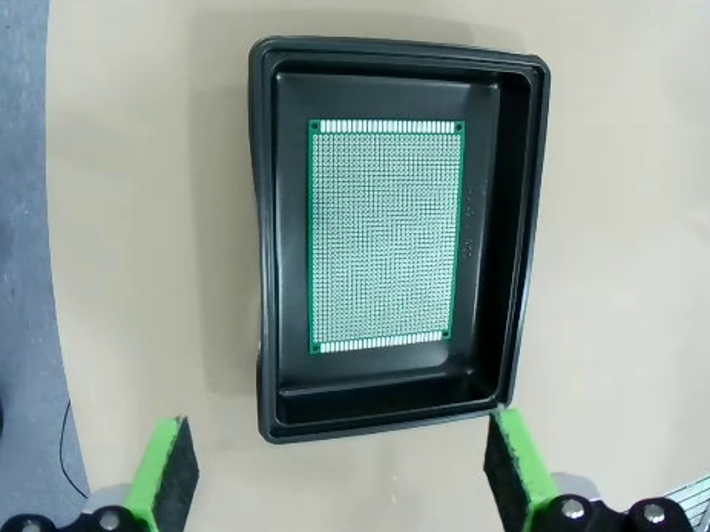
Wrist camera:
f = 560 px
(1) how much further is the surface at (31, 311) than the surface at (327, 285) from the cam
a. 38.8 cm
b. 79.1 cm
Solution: b
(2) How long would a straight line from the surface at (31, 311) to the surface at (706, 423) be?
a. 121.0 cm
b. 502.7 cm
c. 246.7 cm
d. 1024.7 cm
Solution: a
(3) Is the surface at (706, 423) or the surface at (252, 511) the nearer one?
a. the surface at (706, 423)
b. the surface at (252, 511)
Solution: b
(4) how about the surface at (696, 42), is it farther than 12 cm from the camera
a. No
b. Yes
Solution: b
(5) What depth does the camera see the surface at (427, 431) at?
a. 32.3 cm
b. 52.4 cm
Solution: a
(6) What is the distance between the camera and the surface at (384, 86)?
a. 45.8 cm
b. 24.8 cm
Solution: b
